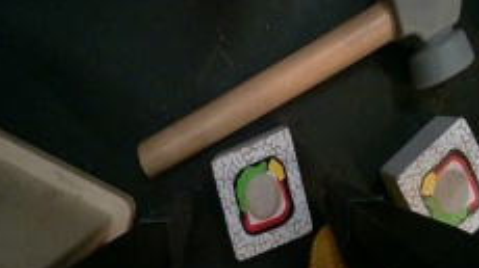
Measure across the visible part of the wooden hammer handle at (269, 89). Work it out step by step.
Physical size ≈ 13.4 cm
Endpoints: (142, 164), (392, 17)
Size in pixels = sqrt((392 - 142)^2 + (164 - 17)^2) = 290 px
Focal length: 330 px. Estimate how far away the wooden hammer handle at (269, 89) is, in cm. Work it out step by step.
Distance from the camera = focal length * physical size / size in pixels = 330 * 13.4 / 290 = 15.2 cm
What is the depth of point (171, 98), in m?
0.17
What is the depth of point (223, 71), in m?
0.17
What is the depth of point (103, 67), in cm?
17.6
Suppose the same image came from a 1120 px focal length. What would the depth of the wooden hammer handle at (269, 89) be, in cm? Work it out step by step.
Distance from the camera = focal length * physical size / size in pixels = 1120 * 13.4 / 290 = 51.8 cm
